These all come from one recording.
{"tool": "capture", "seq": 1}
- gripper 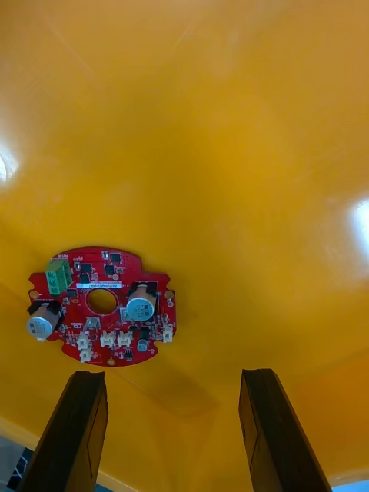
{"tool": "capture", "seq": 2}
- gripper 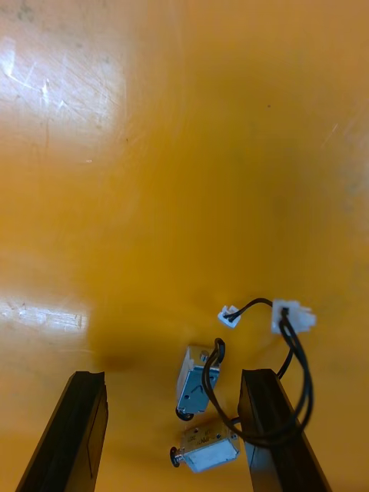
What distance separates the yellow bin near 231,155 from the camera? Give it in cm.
8.5 cm
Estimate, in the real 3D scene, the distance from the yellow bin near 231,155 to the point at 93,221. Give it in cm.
4.5 cm
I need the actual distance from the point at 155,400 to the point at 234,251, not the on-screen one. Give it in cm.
6.8 cm
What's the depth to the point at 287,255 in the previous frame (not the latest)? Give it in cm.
17.2 cm
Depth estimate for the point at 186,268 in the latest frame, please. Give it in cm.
9.7 cm
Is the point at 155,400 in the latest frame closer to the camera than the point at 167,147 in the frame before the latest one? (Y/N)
Y
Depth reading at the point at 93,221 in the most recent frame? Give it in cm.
9.1 cm
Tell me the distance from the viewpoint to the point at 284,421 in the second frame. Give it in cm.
7.8 cm
